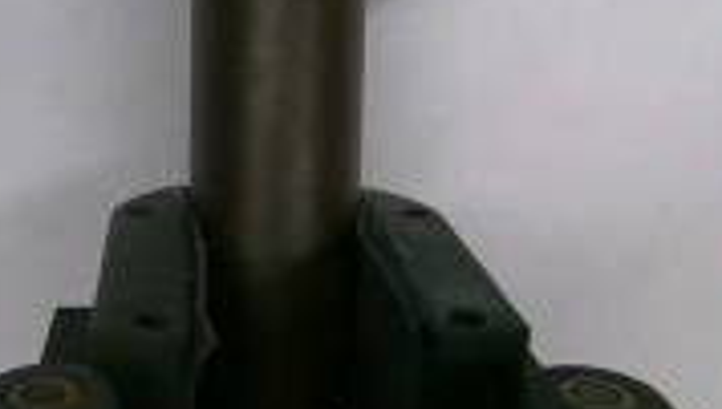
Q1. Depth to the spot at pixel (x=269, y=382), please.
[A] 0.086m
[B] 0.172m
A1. A

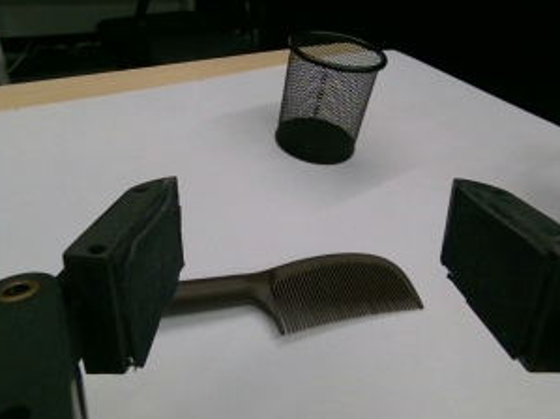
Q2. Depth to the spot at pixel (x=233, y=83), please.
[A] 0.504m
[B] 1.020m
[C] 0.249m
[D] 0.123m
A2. A

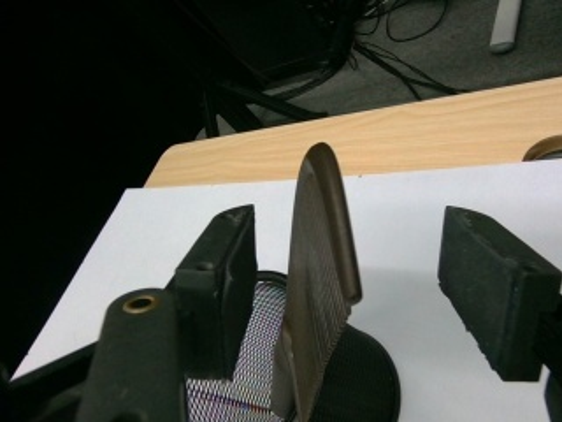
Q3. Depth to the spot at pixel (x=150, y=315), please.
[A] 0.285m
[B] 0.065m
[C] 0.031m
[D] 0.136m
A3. B

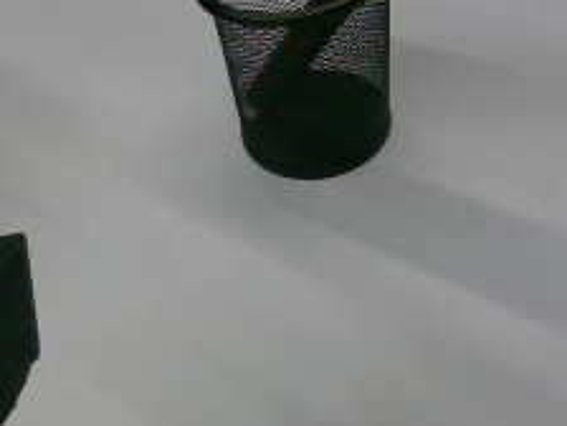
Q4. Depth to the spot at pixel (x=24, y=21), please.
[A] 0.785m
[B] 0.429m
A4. B

